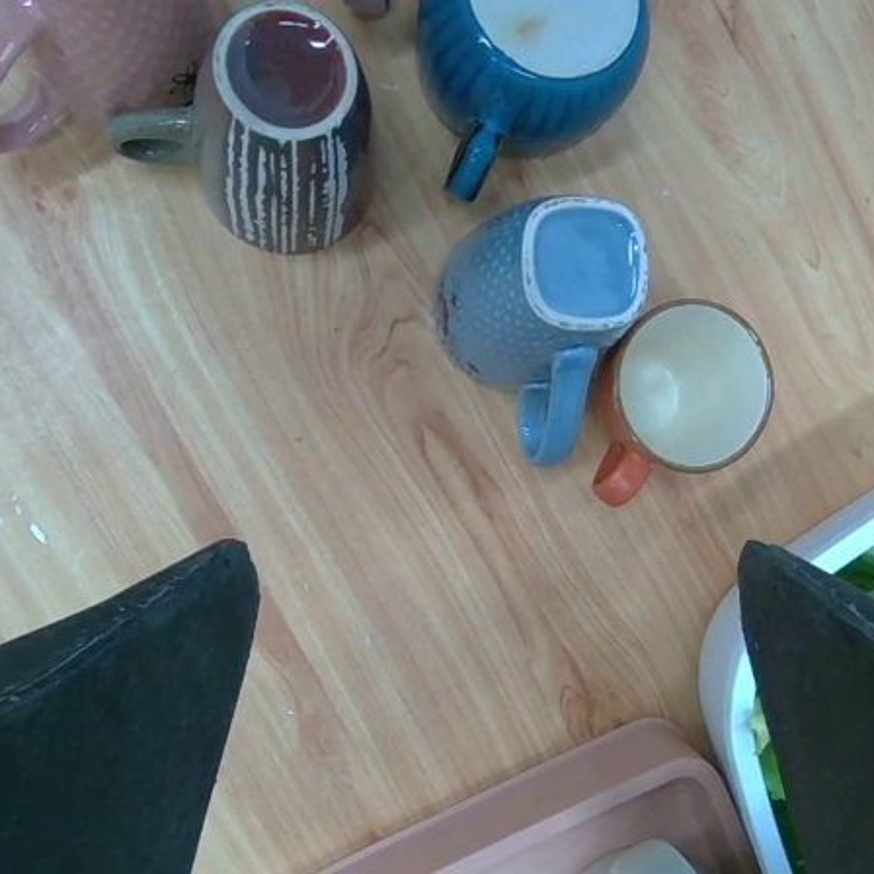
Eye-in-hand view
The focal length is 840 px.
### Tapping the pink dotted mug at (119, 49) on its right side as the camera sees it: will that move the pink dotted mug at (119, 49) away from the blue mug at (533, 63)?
yes

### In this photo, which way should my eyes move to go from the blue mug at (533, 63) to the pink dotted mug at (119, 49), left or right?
left

